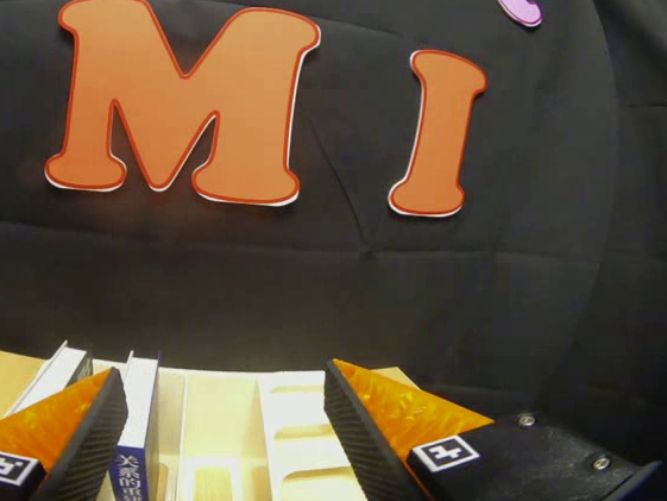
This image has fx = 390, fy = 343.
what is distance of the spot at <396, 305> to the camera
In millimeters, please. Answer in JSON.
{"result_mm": 670}
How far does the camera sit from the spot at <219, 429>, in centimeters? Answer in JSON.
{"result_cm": 40.4}
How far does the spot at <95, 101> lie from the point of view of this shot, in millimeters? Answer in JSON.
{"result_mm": 377}
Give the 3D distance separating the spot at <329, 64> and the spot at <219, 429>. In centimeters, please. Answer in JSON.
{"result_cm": 55.5}
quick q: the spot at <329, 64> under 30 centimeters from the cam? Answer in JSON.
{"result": false}
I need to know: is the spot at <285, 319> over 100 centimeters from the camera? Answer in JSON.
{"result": false}
